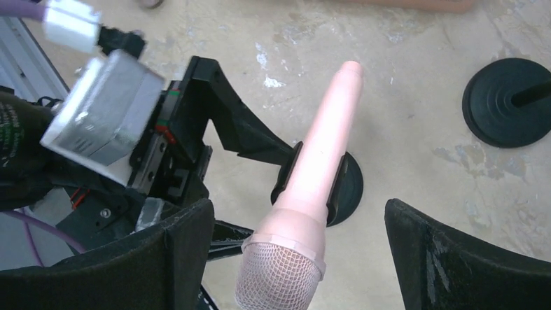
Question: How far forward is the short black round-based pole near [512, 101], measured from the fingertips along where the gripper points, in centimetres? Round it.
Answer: 21

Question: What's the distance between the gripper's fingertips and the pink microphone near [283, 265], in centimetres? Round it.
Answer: 3

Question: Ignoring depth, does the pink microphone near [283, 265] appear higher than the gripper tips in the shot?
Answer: no

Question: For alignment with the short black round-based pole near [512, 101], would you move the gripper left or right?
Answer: right

